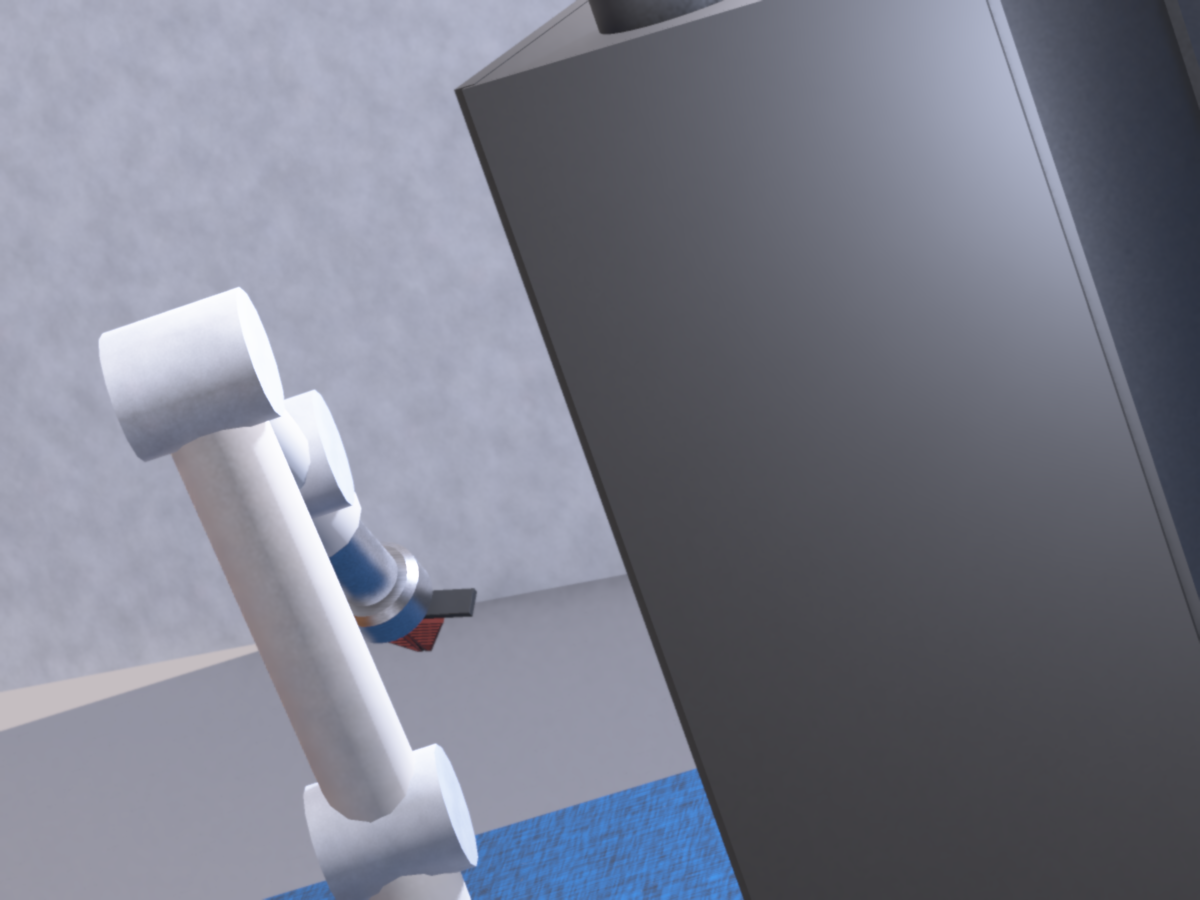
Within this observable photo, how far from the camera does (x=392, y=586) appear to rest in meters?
3.161

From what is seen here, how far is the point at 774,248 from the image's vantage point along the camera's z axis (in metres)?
2.266

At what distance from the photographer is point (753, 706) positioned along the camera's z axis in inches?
92.22

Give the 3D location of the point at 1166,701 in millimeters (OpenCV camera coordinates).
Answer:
(265, 118, 2276)

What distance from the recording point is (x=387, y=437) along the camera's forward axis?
7237 millimetres

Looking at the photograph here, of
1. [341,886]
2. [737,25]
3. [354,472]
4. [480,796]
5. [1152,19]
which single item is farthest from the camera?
[354,472]

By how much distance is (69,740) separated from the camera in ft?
23.981

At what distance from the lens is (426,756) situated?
2.871m

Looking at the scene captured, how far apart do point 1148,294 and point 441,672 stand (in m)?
4.668

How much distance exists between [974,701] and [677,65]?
333 millimetres

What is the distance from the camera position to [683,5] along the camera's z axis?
2.271m

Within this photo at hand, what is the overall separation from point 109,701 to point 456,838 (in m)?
4.661

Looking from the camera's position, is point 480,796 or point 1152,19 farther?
point 480,796

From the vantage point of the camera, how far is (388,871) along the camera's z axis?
2863mm

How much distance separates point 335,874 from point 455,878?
0.245ft

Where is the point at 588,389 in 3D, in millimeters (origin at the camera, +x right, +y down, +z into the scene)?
(-5, -29, 2317)

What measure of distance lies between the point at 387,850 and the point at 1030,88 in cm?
82.6

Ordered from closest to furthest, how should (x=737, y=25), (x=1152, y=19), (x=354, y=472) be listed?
(x=737, y=25) → (x=1152, y=19) → (x=354, y=472)

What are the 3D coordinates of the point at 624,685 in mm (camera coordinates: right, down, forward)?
(33, 315, 6520)

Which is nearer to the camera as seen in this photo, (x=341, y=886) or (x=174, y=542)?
(x=341, y=886)

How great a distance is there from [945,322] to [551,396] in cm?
482.2

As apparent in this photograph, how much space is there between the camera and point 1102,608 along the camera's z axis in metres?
2.271
